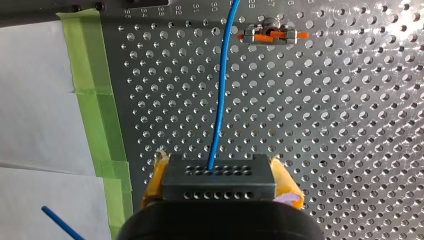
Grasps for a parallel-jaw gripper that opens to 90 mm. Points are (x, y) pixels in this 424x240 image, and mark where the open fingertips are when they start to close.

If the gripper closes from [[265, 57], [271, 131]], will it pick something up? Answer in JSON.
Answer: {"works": false, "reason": "misses"}

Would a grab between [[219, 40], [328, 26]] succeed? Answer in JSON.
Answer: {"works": true}

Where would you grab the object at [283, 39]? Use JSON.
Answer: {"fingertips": [[269, 59], [274, 9]]}

